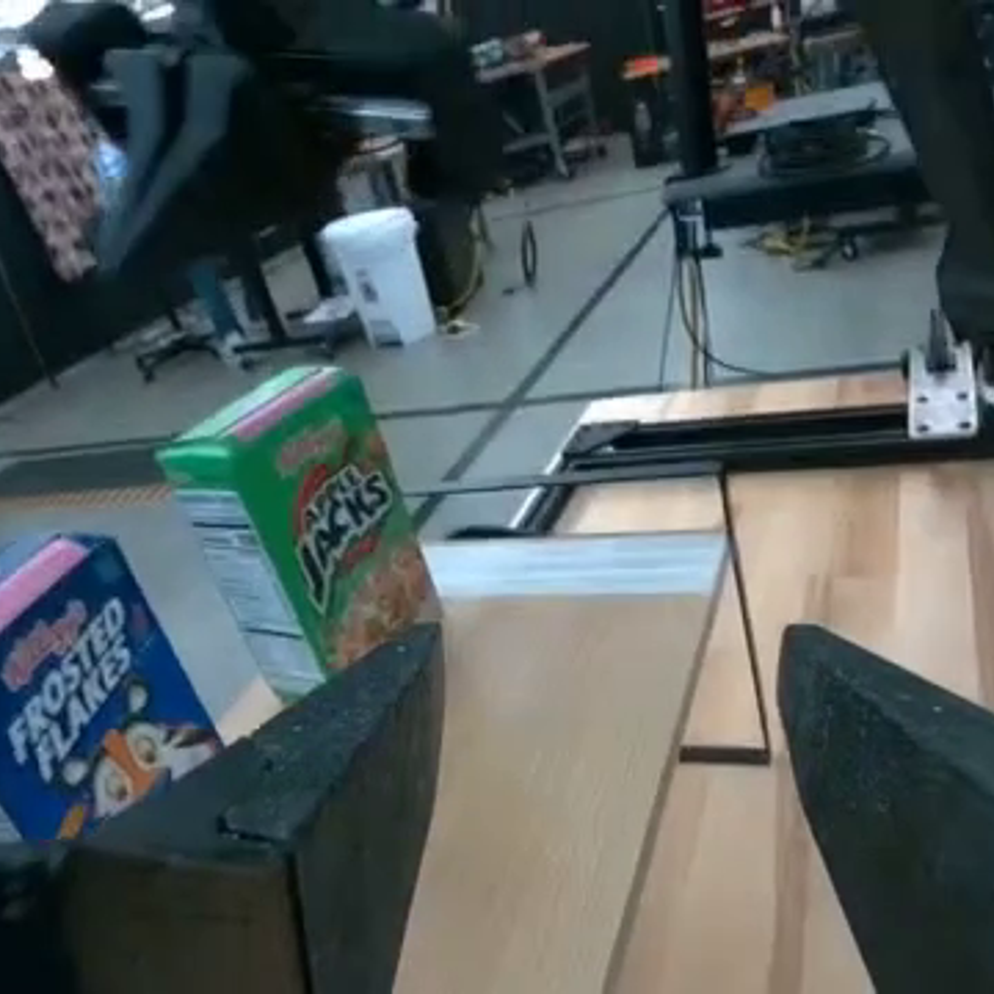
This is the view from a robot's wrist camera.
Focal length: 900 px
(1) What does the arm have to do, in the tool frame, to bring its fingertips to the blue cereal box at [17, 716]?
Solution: left 14.5 cm, down 7.6 cm and forward 10.3 cm
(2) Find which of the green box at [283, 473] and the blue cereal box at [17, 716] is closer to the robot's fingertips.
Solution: the blue cereal box
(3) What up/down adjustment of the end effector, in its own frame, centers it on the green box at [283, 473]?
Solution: down 4.5 cm
